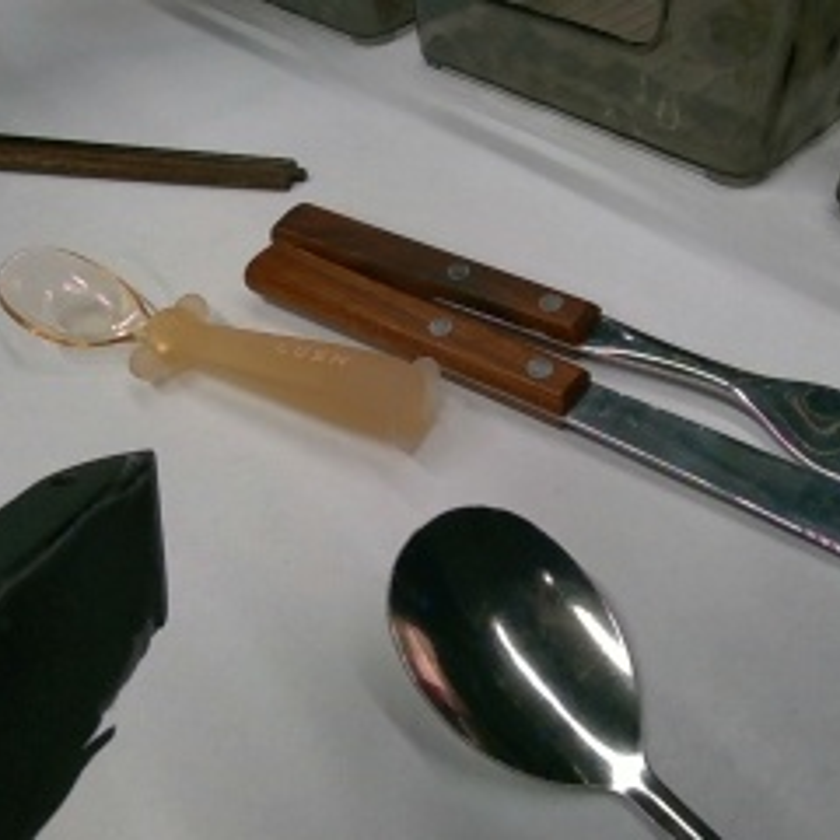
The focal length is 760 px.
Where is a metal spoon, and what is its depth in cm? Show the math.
Pixel: (512, 649)
Edges: (494, 758), (618, 634)
Size in the image = sqrt((618 - 494)^2 + (758 - 634)^2) = 175 px
Actual size: about 2.9 cm
Depth = focal length * actual size / size in the image = 760 * 2.9 / 175 = 12.6 cm
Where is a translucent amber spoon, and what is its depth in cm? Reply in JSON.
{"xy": [362, 390], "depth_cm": 16.8}
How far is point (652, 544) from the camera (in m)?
0.147
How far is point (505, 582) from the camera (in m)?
0.128
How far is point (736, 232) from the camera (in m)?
0.204
